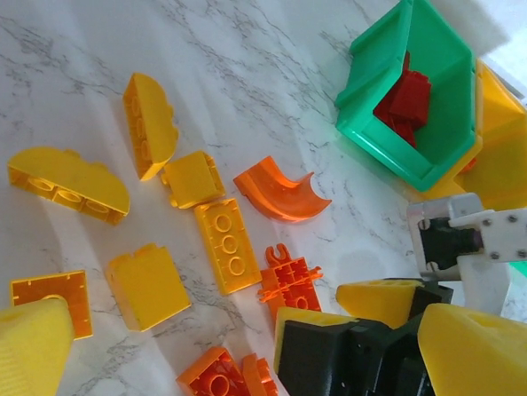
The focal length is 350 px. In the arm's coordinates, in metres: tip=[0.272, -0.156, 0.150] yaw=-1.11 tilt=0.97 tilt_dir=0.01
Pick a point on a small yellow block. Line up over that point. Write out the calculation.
Small yellow block: pixel (145, 283)
Spot straight below the gripper: (135, 321)
Gap right in the image: about 0.003 m
Gap up in the image: about 0.020 m
Image right, in the arm's axes = (cos(yaw), sin(yaw)) = (cos(-1.11), sin(-1.11)) = (0.445, -0.896)
Image up, in the arm's axes = (-sin(yaw), cos(yaw)) = (0.896, 0.445)
Move = gap right * image right + gap up * image up = 0.003 * (0.445, -0.896) + 0.020 * (0.896, 0.445) = (0.019, 0.006) m
Target = tip + move = (0.272, -0.156) + (0.019, 0.006) = (0.291, -0.150) m
Length of the move = sqrt(0.019^2 + 0.006^2) = 0.01992 m
Lined up before moving (within 0.02 m)? 0.01992 < 0.02, so yes
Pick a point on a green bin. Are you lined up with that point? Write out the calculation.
Green bin: pixel (439, 42)
Spot straight below the gripper: (135, 321)
Gap right in the image: about 0.297 m
Gap up in the image: about 0.307 m
Image right, in the arm's axes = (cos(yaw), sin(yaw)) = (cos(-1.11), sin(-1.11)) = (0.445, -0.896)
Image up, in the arm's axes = (-sin(yaw), cos(yaw)) = (0.896, 0.445)
Move = gap right * image right + gap up * image up = 0.297 * (0.445, -0.896) + 0.307 * (0.896, 0.445) = (0.407, -0.129) m
Target = tip + move = (0.272, -0.156) + (0.407, -0.129) = (0.679, -0.285) m
Length of the move = sqrt(0.407^2 + (-0.129)^2) = 0.427 m
Lined up (within 0.02 m)? 0.427 >= 0.02, so no
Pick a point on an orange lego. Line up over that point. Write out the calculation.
Orange lego: pixel (285, 200)
Spot straight below the gripper: (135, 321)
Gap right in the image: about 0.114 m
Gap up in the image: about 0.096 m
Image right, in the arm's axes = (cos(yaw), sin(yaw)) = (cos(-1.11), sin(-1.11)) = (0.445, -0.896)
Image up, in the arm's axes = (-sin(yaw), cos(yaw)) = (0.896, 0.445)
Move = gap right * image right + gap up * image up = 0.114 * (0.445, -0.896) + 0.096 * (0.896, 0.445) = (0.137, -0.059) m
Target = tip + move = (0.272, -0.156) + (0.137, -0.059) = (0.409, -0.215) m
Length of the move = sqrt(0.137^2 + (-0.059)^2) = 0.149 m
Lined up before moving (within 0.02 m)? 0.149 >= 0.02, so no
